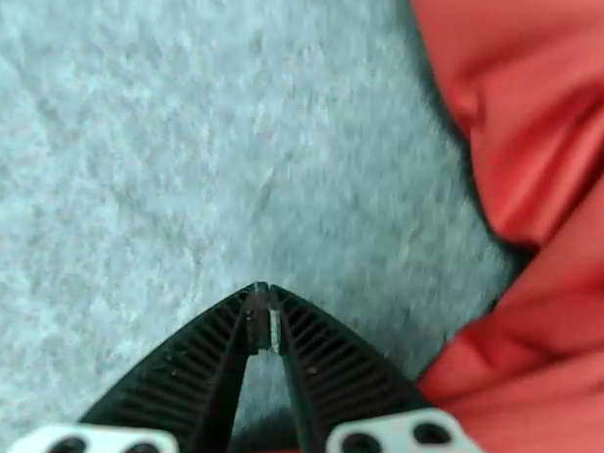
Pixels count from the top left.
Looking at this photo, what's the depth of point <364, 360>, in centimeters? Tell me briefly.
About 9.7 cm from the camera.
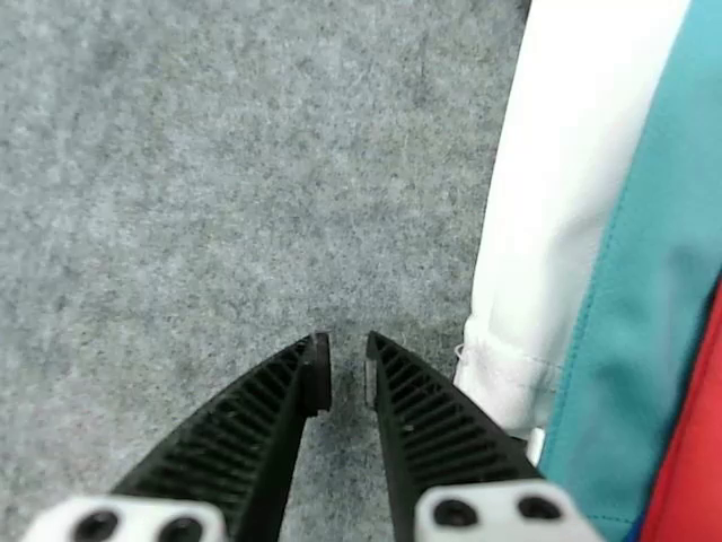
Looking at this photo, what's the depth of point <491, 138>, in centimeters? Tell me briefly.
About 16.6 cm from the camera.
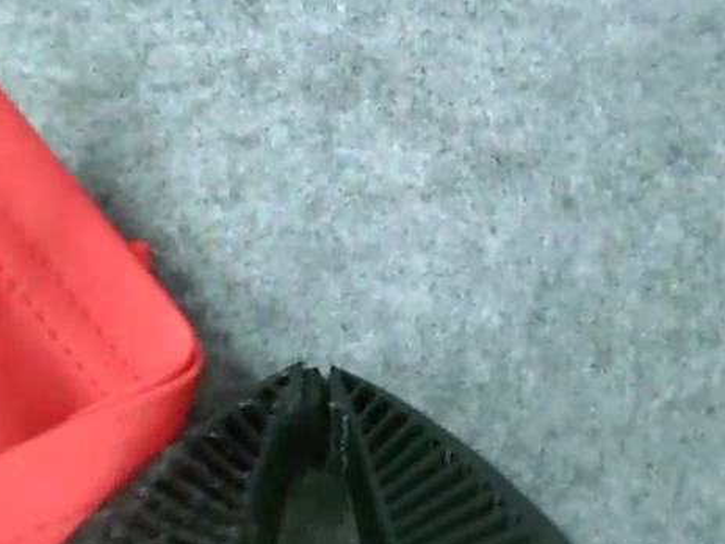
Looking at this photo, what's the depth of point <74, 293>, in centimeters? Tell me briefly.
About 12.6 cm from the camera.
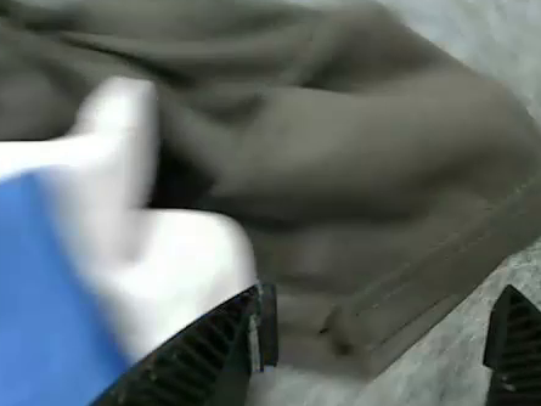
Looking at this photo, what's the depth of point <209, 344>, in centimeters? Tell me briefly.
About 10.6 cm from the camera.
